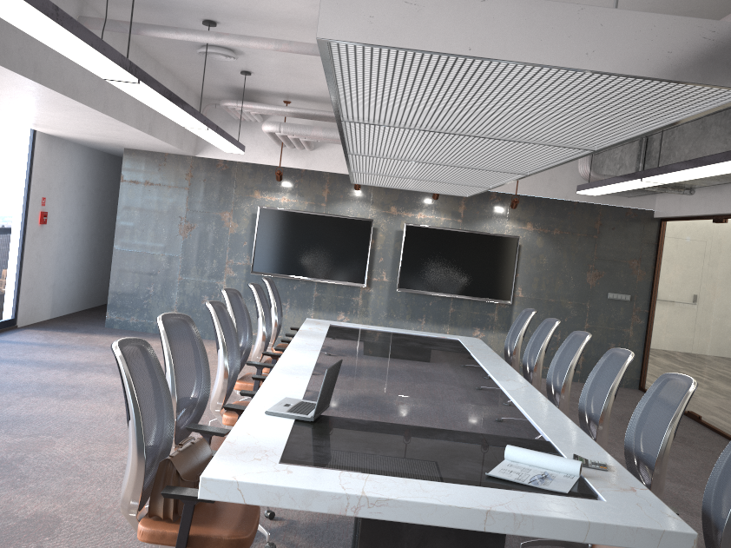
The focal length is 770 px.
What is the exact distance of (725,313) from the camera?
8691 mm

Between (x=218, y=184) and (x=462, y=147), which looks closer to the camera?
(x=462, y=147)

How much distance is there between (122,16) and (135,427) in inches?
184

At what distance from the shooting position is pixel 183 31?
612 centimetres

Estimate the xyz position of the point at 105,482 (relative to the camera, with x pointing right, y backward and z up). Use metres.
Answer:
(-1.63, -4.84, -1.30)

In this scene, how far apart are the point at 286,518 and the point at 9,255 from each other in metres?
6.62

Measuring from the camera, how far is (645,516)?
3.06m

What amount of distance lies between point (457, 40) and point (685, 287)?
8.48 meters

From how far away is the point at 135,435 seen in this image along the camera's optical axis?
120 inches

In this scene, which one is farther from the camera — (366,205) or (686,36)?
(366,205)

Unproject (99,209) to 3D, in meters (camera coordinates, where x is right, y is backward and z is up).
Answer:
(-4.35, -12.56, 1.05)

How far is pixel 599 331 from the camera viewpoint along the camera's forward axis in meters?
10.9

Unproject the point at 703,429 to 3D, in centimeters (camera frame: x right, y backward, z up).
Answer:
(380, -867, -174)

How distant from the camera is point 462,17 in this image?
2.29m

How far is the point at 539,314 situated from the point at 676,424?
6945 mm

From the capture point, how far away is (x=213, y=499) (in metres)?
2.92

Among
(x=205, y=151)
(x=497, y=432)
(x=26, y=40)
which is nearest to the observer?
(x=497, y=432)

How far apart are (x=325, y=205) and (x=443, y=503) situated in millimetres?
8120

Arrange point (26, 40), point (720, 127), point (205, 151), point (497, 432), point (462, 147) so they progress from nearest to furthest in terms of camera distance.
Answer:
point (497, 432)
point (462, 147)
point (26, 40)
point (720, 127)
point (205, 151)

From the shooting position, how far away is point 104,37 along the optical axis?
22.2ft

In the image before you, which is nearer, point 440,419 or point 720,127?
point 440,419

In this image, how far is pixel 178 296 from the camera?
10.9 metres

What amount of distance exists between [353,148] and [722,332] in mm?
5505
